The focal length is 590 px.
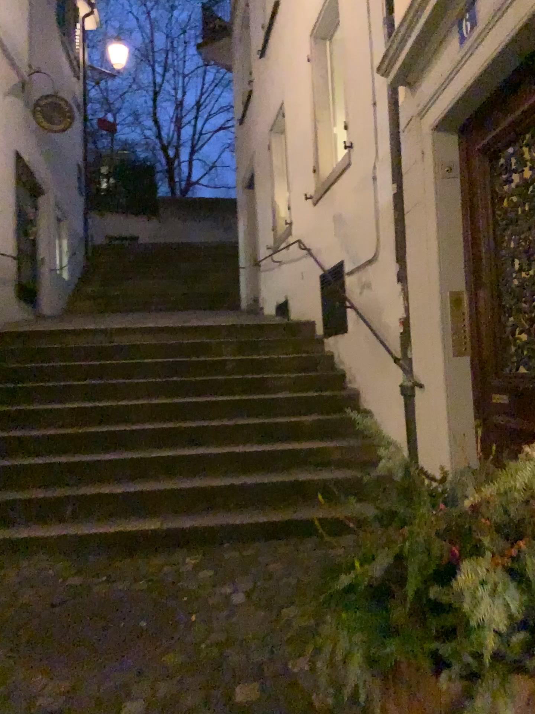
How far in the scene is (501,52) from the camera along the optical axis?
7.65 ft

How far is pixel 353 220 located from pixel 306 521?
2.35 meters

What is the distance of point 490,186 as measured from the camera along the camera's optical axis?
2725 mm

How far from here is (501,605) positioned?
1004 millimetres

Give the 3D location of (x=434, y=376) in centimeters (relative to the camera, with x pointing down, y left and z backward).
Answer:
(14, -86, -301)

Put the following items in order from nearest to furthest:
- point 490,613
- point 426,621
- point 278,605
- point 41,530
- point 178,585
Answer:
1. point 490,613
2. point 426,621
3. point 278,605
4. point 178,585
5. point 41,530

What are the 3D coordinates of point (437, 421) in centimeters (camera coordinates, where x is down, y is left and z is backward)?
(36, -87, -301)

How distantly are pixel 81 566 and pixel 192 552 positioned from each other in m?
0.59

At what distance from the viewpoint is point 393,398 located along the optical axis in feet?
12.6

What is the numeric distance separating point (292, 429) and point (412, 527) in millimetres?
3203

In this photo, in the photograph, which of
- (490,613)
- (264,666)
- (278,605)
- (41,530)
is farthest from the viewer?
(41,530)

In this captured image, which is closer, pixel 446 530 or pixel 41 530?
pixel 446 530

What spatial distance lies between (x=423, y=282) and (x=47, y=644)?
240cm

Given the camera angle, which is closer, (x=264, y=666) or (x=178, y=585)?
(x=264, y=666)

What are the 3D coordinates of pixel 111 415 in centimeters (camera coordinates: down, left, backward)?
(52, 121, -465)

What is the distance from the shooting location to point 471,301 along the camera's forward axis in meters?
2.86

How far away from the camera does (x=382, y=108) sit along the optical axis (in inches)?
152

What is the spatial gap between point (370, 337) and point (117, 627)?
2.55m

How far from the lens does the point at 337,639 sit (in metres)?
1.21

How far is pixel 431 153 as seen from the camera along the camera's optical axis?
3.06 m

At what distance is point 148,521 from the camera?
140 inches

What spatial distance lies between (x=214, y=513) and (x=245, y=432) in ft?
2.96
